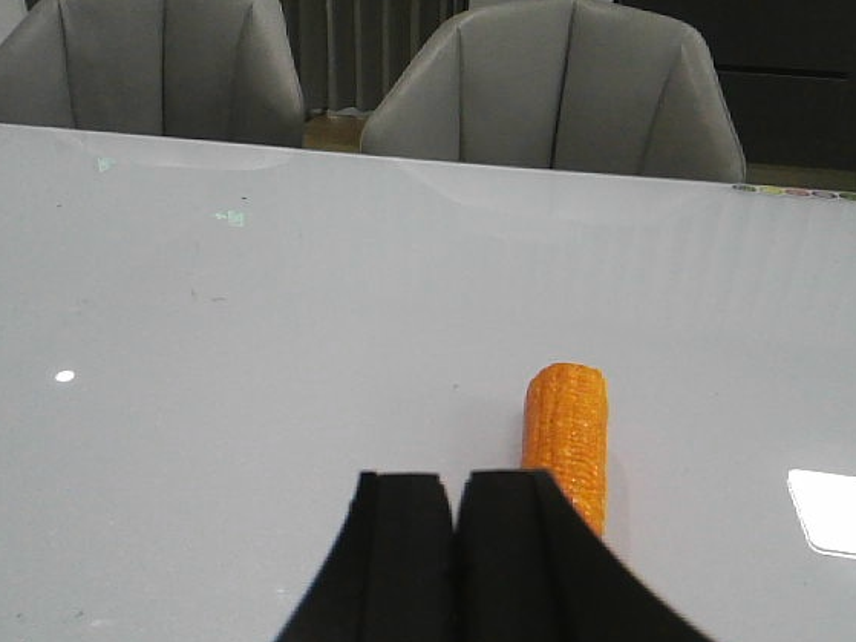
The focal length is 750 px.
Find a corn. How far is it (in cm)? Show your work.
Pixel: (570, 442)
Opposite edges: (523, 448), (607, 450)
Apparent size = sqrt((607 - 523)^2 + (450 - 448)^2) = 84 px
Real size: about 4.0 cm
Distance from the camera = focal length * real size / apparent size = 750 * 4.0 / 84 = 35.7 cm
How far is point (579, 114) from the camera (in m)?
1.00
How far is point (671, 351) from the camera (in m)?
0.52
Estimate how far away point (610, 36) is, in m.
0.98
